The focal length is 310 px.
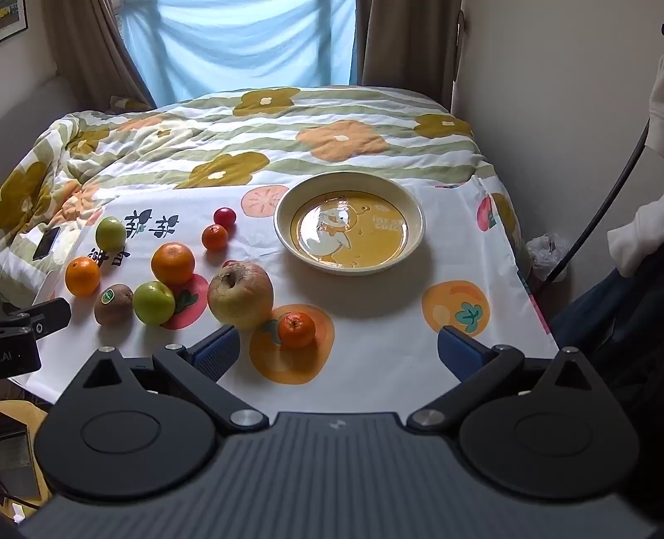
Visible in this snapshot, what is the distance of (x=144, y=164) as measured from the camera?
92.4 centimetres

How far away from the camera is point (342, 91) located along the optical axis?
3.956ft

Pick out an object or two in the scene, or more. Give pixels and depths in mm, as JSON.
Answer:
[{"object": "mandarin", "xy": [296, 328], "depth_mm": 301}, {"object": "wrinkled apple", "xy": [241, 293], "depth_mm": 290}, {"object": "empty yellow duck plate", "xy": [286, 236], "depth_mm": 392}]

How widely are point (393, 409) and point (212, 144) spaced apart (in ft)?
3.353

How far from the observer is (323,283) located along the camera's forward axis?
373 mm

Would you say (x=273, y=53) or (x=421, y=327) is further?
(x=273, y=53)

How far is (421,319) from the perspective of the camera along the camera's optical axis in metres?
0.339

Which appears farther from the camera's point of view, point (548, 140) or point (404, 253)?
point (548, 140)

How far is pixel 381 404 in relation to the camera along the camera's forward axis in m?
0.276

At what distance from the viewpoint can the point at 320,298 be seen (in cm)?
35.8

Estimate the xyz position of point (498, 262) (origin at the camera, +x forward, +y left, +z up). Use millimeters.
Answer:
(354, -205, -9)

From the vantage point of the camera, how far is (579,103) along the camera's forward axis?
575mm

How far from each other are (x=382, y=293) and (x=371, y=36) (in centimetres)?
137.4

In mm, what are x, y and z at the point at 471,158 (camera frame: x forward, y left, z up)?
(845, -413, 294)

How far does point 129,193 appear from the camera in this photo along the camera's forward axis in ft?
2.685

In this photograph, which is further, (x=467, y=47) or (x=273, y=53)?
(x=273, y=53)

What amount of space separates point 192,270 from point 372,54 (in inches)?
55.18

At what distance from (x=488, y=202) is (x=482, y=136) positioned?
0.938m
